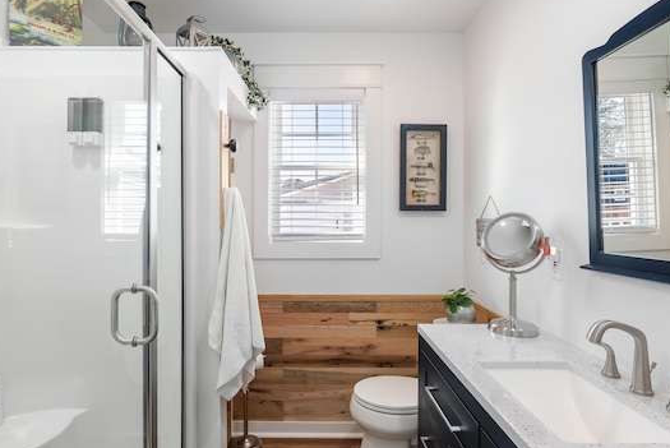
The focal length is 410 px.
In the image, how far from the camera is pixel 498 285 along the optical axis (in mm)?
2132

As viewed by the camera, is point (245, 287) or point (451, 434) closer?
point (451, 434)

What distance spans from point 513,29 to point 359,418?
2.01 m

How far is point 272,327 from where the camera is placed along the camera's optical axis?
260 cm

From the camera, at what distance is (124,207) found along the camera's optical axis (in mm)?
1546

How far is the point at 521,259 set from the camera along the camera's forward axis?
1595 millimetres

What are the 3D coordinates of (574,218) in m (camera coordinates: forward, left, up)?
(1.52, -0.87, 0.02)

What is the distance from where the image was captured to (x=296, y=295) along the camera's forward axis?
2.61 metres

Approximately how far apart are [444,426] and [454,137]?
179 centimetres

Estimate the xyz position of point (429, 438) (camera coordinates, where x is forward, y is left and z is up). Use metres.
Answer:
(1.63, -0.37, -0.84)

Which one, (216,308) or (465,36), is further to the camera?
(465,36)

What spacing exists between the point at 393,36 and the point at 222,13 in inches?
41.9

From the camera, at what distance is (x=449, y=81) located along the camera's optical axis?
2.63 meters

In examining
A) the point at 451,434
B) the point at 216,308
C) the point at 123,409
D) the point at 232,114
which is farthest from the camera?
the point at 232,114

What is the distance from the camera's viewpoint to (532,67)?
1.80m

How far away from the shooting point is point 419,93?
8.60 feet

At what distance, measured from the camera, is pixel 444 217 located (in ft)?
8.70

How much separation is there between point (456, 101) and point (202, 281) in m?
1.90

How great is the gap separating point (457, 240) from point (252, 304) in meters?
1.40

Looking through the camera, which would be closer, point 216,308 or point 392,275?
point 216,308

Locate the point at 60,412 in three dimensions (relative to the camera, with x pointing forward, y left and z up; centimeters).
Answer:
(150, 102, -70)

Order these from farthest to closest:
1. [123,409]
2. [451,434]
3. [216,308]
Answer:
[216,308], [123,409], [451,434]

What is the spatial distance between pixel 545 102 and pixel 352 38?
1.34m
